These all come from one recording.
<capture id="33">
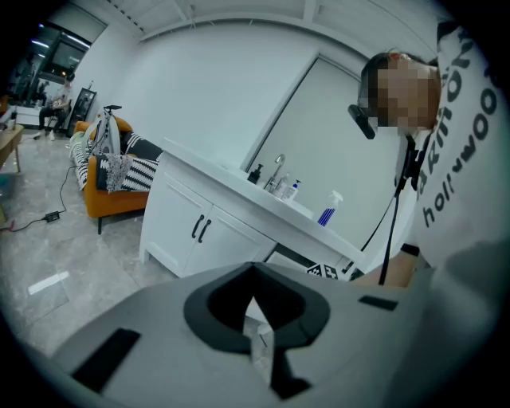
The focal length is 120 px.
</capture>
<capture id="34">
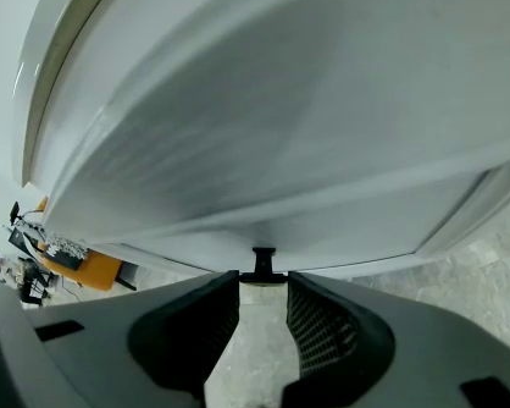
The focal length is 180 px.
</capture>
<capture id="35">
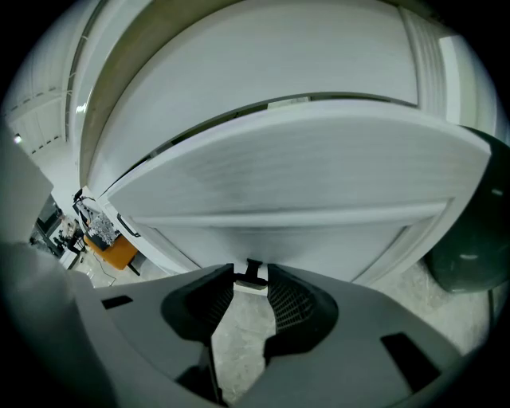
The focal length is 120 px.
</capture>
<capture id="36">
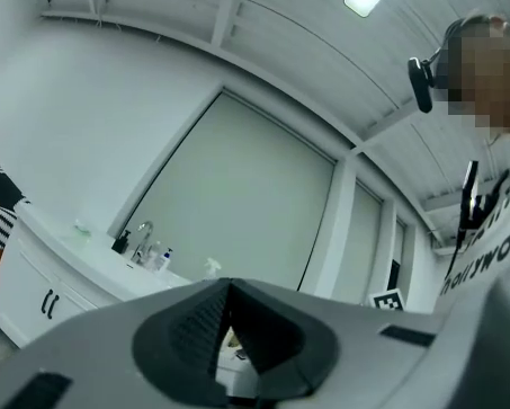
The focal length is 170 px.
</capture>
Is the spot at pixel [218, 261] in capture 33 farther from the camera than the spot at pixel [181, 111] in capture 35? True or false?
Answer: true
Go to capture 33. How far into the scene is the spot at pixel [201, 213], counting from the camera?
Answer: 0.472 meters
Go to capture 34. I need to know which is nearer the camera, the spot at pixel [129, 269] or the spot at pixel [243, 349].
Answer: the spot at pixel [243, 349]
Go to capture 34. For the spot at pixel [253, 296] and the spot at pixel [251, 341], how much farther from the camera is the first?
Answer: 0.093 meters
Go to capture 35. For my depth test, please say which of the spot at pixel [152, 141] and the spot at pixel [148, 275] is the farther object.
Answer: the spot at pixel [148, 275]
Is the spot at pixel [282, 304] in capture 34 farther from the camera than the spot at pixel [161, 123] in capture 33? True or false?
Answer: false
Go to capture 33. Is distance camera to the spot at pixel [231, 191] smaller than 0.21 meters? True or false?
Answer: false
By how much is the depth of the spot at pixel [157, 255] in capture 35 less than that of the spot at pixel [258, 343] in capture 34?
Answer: 0.121 meters
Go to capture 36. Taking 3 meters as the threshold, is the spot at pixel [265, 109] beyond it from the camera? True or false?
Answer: false
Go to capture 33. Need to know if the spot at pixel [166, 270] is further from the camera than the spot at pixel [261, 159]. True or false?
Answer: false
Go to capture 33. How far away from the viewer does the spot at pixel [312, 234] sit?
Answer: 0.394 meters
